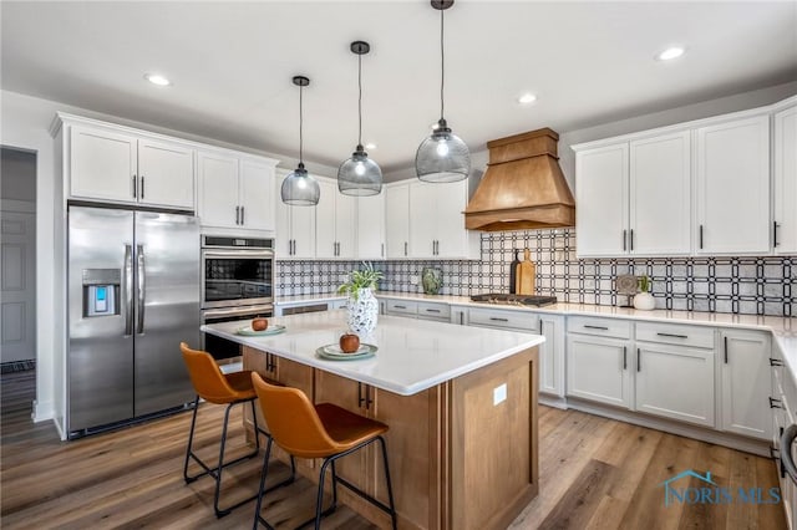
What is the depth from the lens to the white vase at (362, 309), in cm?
229.3
